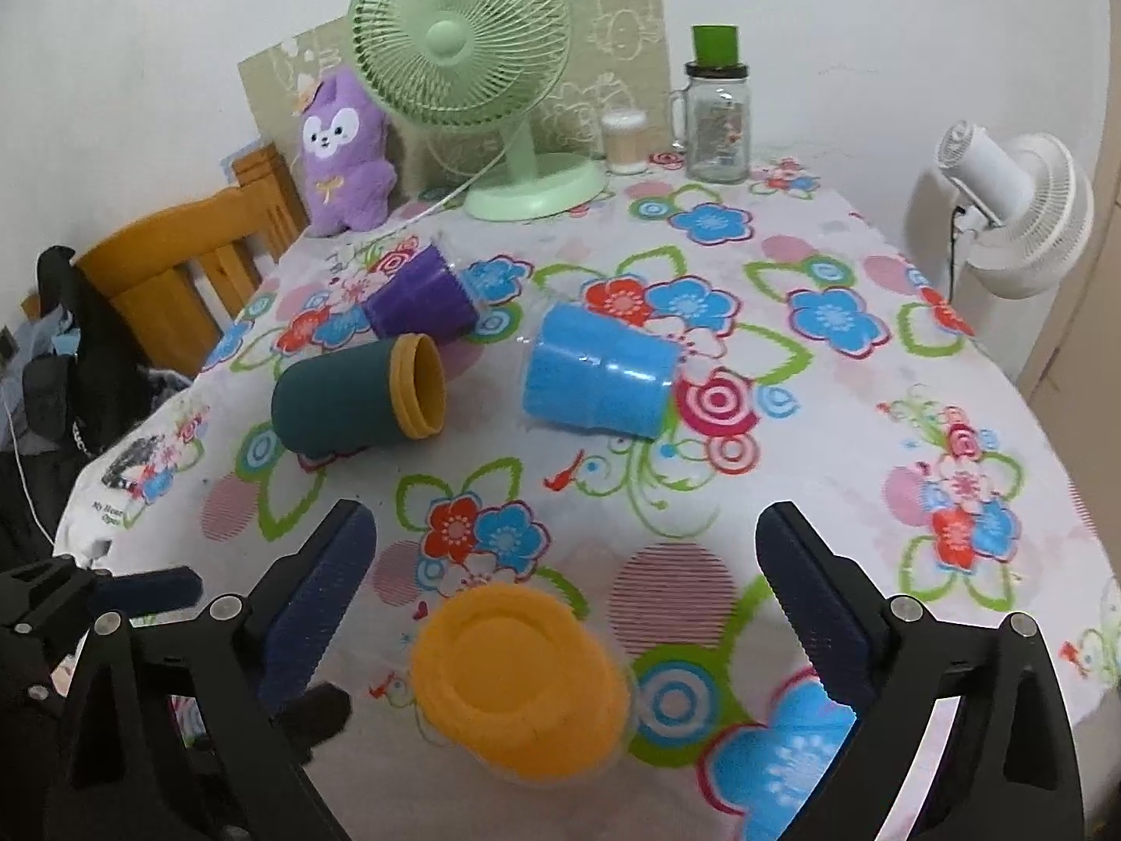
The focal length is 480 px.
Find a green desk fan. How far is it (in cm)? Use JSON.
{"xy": [461, 25], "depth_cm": 32.6}
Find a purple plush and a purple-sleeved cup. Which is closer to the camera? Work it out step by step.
Purple plush: at (349, 176), depth ≈ 52.4 cm
Purple-sleeved cup: at (427, 297), depth ≈ 32.3 cm
Comparison: 32.3 < 52.4
Closer: purple-sleeved cup
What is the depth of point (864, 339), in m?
0.29
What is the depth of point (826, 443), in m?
0.24
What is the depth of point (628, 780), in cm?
13.8
